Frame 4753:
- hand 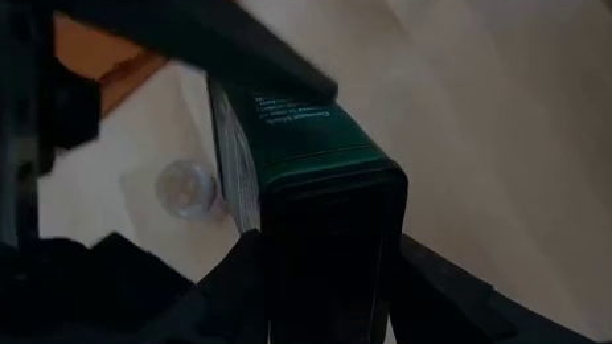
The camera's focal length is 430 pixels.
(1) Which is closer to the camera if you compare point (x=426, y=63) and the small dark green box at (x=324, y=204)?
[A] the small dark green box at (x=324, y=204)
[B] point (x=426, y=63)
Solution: [A]
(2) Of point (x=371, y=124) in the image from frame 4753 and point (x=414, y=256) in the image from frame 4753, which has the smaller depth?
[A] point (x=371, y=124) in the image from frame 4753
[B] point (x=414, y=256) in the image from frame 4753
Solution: [B]
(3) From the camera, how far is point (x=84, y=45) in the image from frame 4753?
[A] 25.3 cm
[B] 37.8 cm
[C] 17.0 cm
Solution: [B]
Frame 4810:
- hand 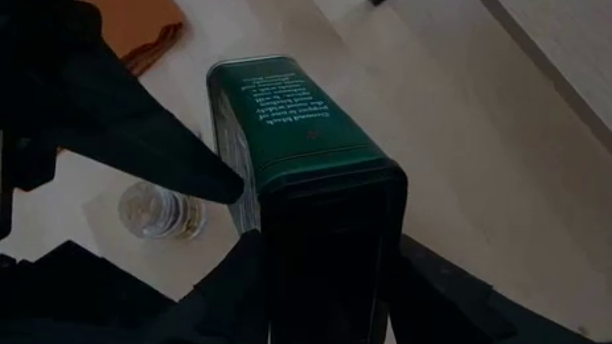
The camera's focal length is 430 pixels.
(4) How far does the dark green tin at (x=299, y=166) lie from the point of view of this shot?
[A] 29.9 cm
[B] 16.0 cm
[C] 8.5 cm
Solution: [C]
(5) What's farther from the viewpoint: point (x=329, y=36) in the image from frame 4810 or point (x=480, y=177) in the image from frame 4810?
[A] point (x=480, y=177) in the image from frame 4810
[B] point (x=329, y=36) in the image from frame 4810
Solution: [B]
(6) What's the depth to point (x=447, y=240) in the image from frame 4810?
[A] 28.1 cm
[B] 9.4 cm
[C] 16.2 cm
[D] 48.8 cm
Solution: [A]
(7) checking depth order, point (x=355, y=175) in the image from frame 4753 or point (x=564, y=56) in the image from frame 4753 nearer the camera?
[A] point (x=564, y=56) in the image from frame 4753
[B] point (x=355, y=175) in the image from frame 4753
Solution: [B]
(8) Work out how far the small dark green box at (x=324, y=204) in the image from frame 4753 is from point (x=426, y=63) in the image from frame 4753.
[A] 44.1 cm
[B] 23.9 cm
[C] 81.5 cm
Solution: [B]
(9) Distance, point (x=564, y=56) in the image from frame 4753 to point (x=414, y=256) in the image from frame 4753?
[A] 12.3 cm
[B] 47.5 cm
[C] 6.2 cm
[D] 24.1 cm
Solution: [D]
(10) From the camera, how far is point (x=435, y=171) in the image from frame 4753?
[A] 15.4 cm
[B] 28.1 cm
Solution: [B]
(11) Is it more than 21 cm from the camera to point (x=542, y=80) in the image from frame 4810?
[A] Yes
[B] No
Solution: [A]
